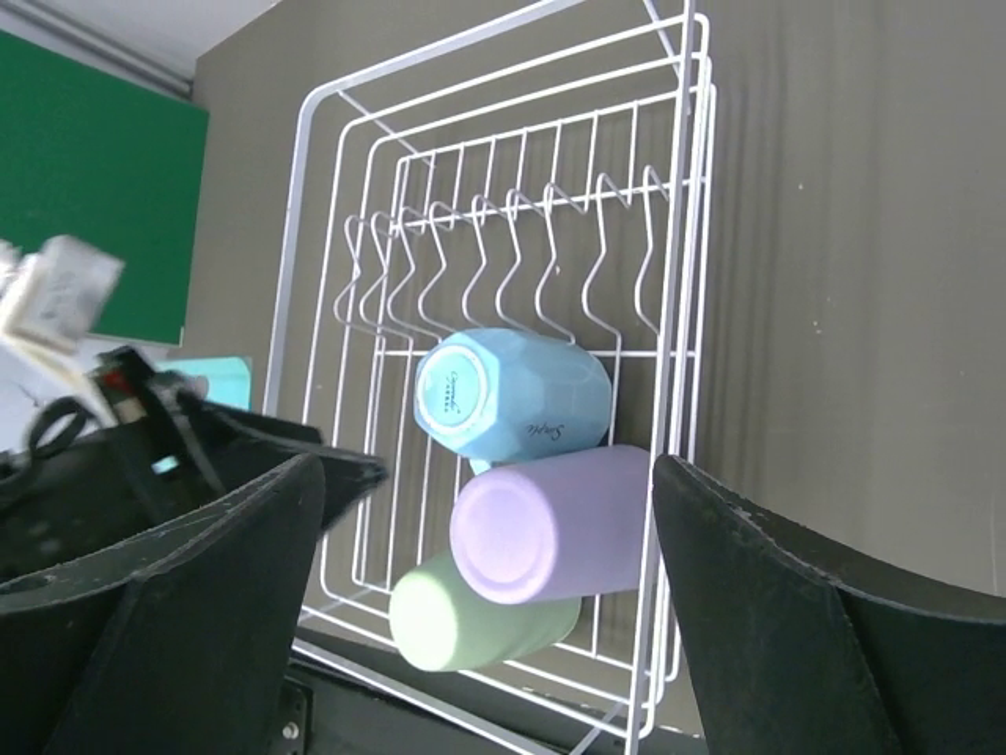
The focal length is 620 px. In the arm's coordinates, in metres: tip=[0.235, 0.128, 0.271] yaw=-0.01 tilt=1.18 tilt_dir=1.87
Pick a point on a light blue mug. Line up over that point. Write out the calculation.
Light blue mug: at (505, 394)
Going straight down, the gripper lands at: (756, 492)
Error right in the image ≈ -0.088 m
Error up in the image ≈ 0.047 m
Image right, in the arm's axes = (cos(yaw), sin(yaw)) = (cos(-0.01), sin(-0.01)) = (1.000, -0.010)
Image up, in the arm's axes = (-sin(yaw), cos(yaw)) = (0.010, 1.000)
Move = error right * image right + error up * image up = -0.088 * (1.000, -0.010) + 0.047 * (0.010, 1.000) = (-0.088, 0.048) m
Target = tip + move = (0.235, 0.128) + (-0.088, 0.048) = (0.147, 0.176) m
Length of the move = sqrt((-0.088)^2 + 0.048^2) = 0.100 m
Lined up already (within 0.02 m)? 0.100 >= 0.02, so no
